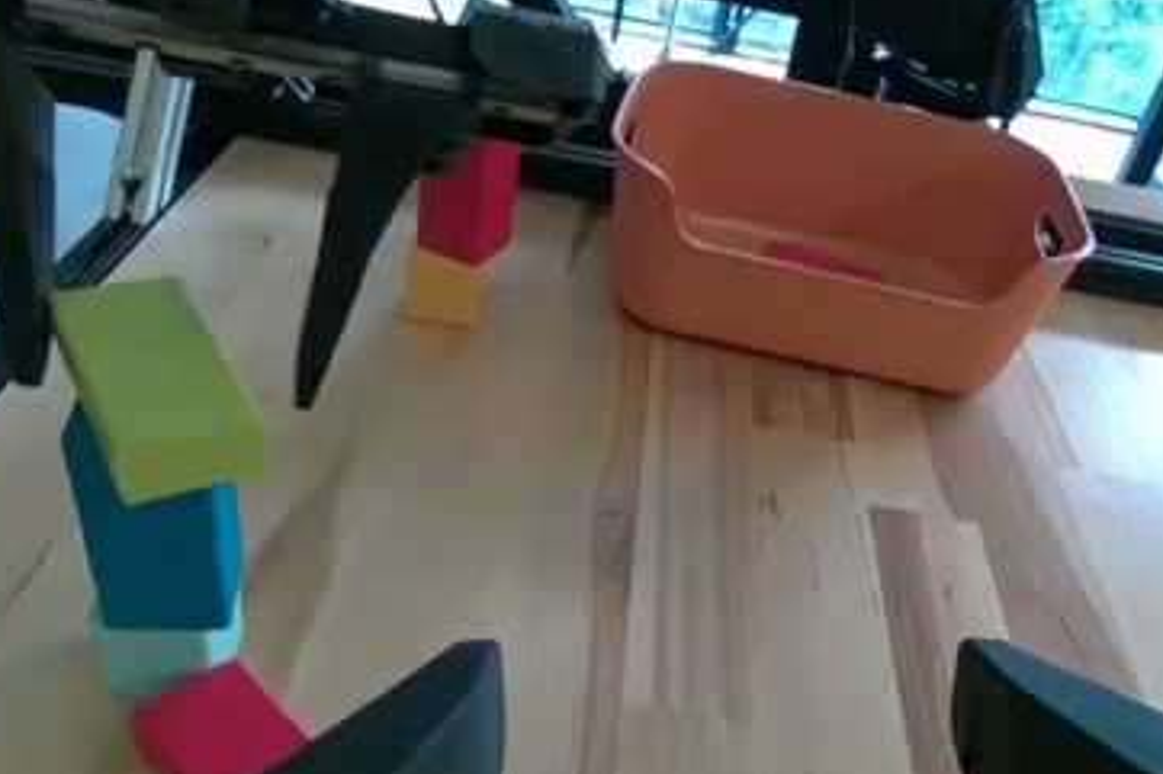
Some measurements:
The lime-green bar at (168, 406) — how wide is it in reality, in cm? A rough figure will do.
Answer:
3 cm
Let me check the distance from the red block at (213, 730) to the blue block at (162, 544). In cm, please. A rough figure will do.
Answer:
5 cm
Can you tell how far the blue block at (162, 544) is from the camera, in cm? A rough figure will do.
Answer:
24 cm
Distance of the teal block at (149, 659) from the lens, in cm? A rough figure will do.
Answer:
27 cm
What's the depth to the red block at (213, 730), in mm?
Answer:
260 mm
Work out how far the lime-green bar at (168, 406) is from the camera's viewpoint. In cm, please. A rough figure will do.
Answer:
21 cm
